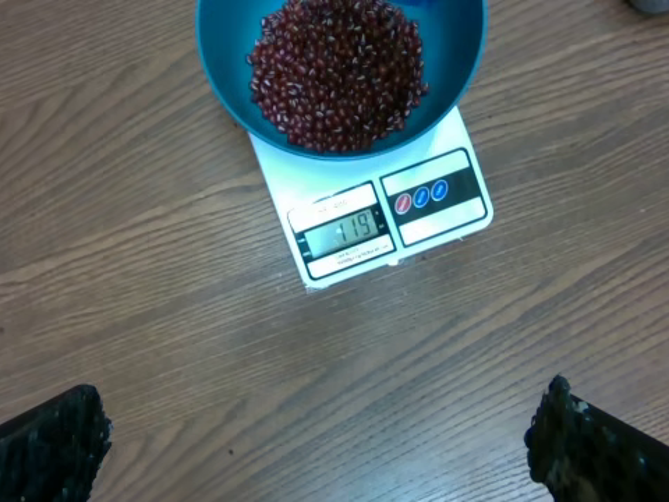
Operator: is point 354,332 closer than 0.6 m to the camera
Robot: Yes
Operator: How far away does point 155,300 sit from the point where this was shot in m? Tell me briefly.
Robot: 0.353 m.
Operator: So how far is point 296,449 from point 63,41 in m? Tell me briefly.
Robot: Approximately 0.378 m.
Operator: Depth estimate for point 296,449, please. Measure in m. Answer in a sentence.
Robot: The camera is 0.348 m from point 296,449.
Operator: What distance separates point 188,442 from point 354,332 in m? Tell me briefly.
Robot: About 0.155 m apart.
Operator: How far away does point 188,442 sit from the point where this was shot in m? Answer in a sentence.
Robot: Its depth is about 0.348 m.
